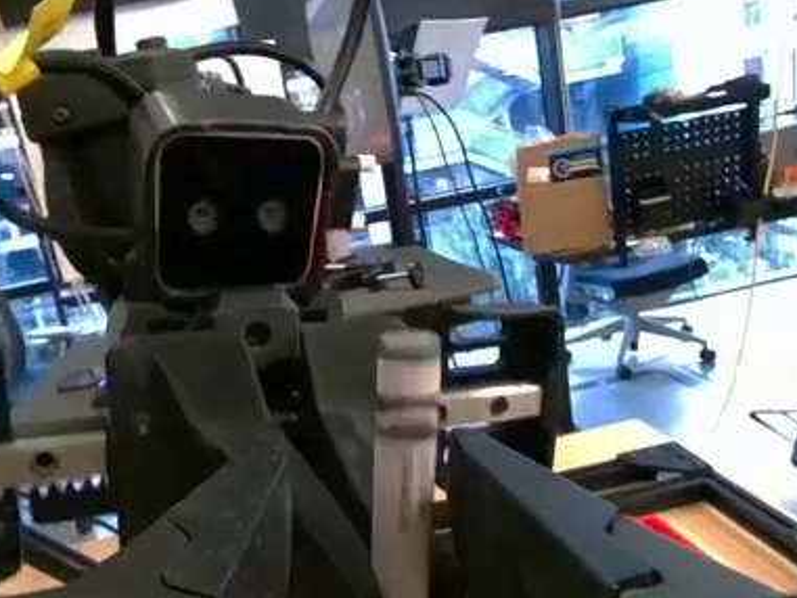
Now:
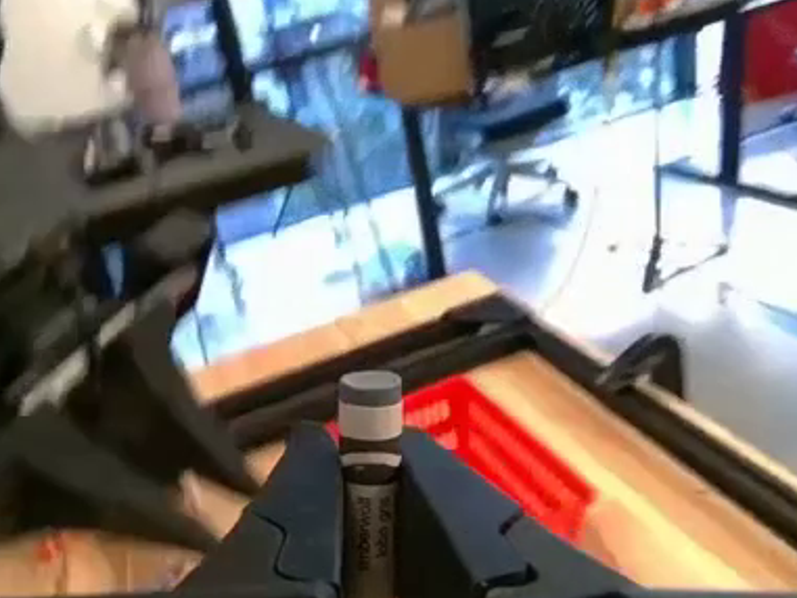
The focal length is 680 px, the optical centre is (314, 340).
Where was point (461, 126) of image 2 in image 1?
[589, 280]
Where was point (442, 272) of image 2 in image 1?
[568, 421]
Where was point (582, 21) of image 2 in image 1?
[729, 189]
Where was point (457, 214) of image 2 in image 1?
[582, 365]
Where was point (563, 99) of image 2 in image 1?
[701, 261]
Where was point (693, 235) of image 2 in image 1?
out of view
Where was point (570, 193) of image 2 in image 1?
[706, 353]
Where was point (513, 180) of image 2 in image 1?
[644, 336]
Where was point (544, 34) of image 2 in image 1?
[689, 199]
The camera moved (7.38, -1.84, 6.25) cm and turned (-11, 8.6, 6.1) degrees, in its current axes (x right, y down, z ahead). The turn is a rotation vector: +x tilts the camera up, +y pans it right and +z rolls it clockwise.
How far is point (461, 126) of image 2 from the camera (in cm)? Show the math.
Same point in image 1: (589, 280)
Lens distortion: small
Corrected for the turn = (589, 280) rotated by (11, -8.6, -6.1) degrees = (470, 127)
Parallax in x = 470 - 461 = 9 px, too small to triangulate
Depth: about 317.6 cm
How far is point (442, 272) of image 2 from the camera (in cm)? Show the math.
Same point in image 1: (568, 421)
Lens distortion: small
Corrected for the turn = (568, 421) rotated by (11, -8.6, -6.1) degrees = (457, 268)
Parallax in x = 457 - 442 = 15 px
Pixels from centre = 457 - 314 = 143 px
Depth = (focal length * move right - pixels from centre * move ahead) / parallax = (680 * 7.38 - 143 * 6.25) / 15 = (5018.4 - 893.75) / 15 = 4124.65 / 15 = 275.0 cm
